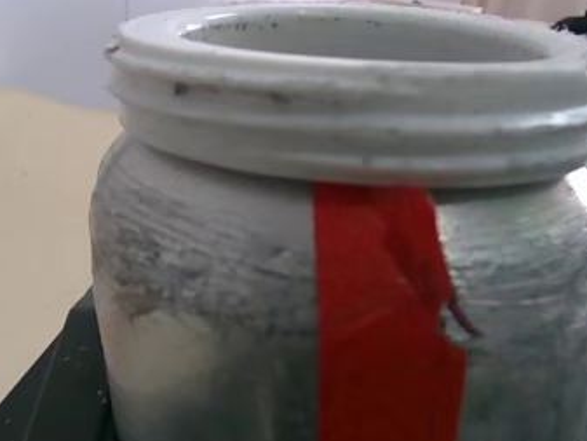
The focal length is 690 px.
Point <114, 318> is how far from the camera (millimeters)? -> The camera is 60 mm from point <114, 318>.
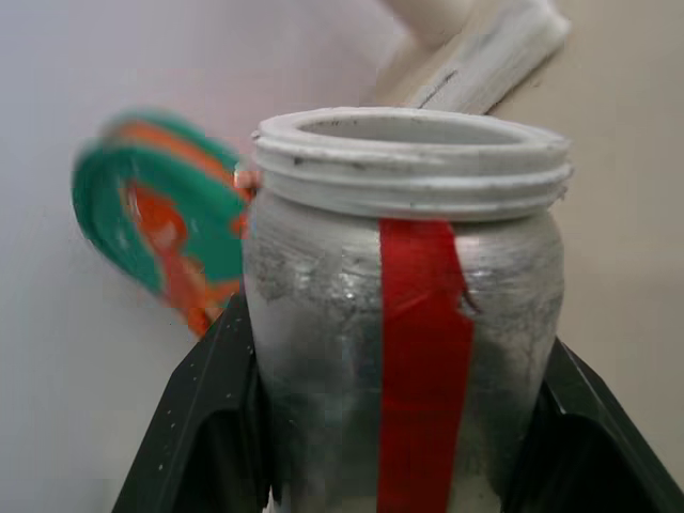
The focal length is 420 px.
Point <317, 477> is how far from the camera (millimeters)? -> The camera is 62 mm from point <317, 477>.
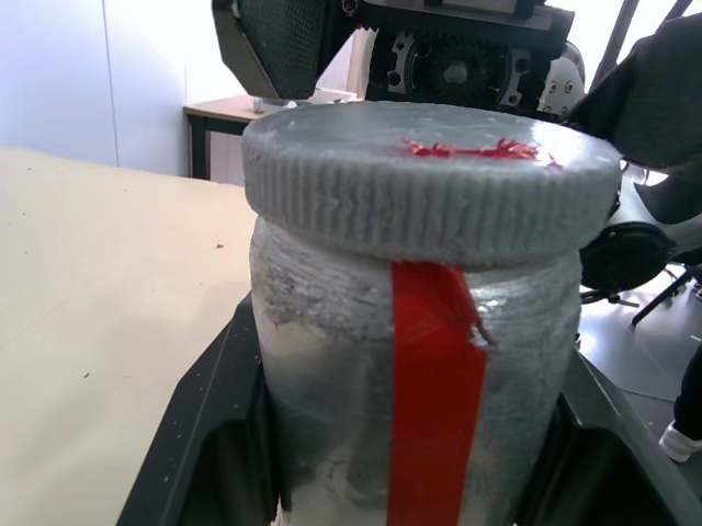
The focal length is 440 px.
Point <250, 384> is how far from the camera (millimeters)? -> The camera is 62 mm from point <250, 384>.
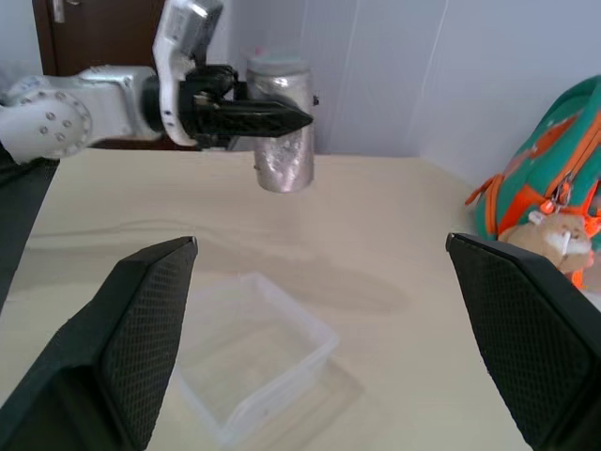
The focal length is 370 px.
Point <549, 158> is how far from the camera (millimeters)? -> The camera is 501 mm from point <549, 158>.
